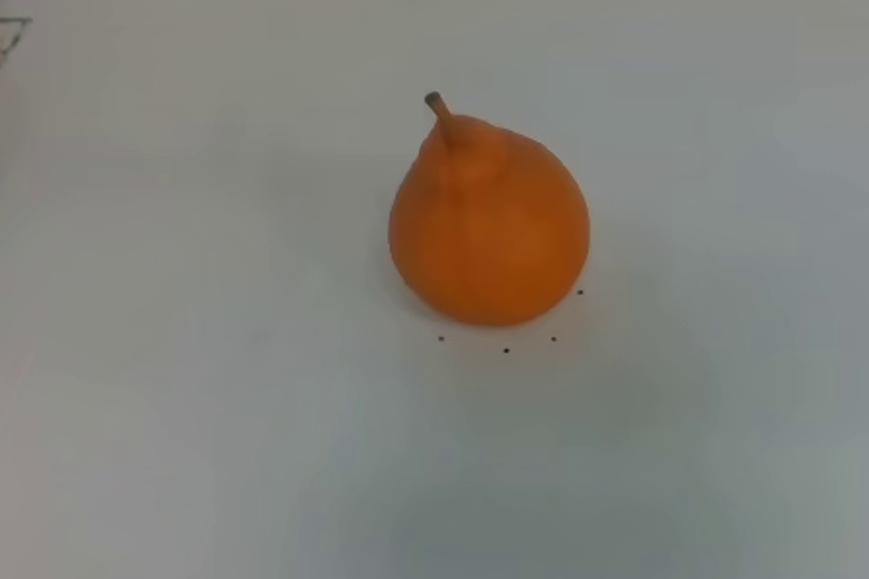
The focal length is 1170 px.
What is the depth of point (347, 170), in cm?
57.7
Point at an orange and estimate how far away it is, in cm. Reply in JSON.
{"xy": [490, 221], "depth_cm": 45.1}
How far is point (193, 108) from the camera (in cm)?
61.4
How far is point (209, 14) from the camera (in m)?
0.671
